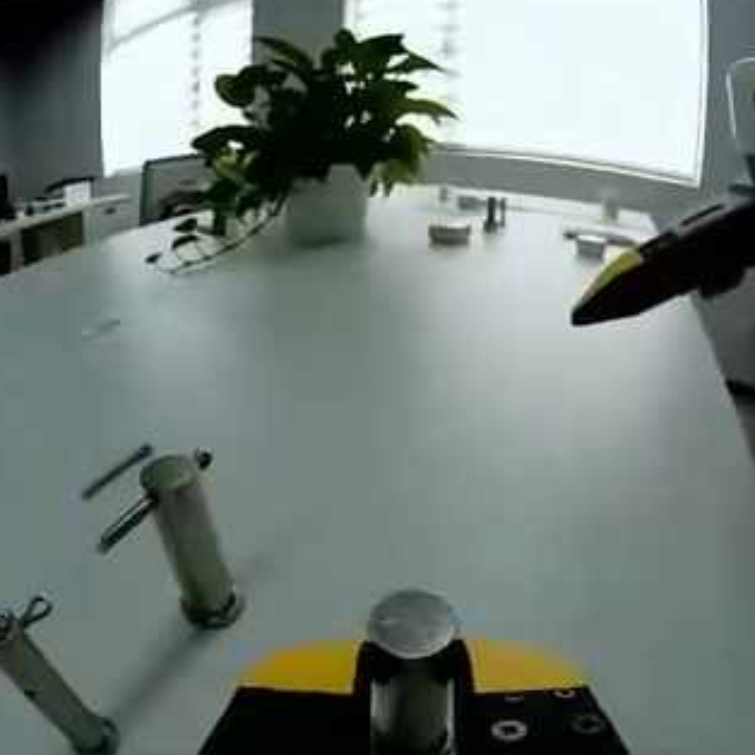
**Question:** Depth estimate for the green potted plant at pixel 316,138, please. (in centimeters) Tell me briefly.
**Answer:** 66.3 cm from the camera.

